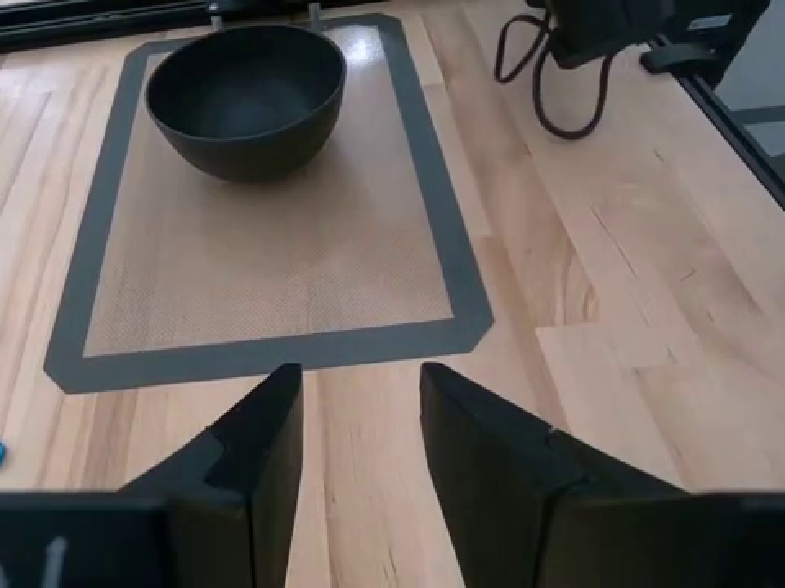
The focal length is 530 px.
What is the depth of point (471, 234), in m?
0.380
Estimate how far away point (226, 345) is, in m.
0.346
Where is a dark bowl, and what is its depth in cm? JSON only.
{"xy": [244, 90], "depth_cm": 45.2}
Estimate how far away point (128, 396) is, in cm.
33.1
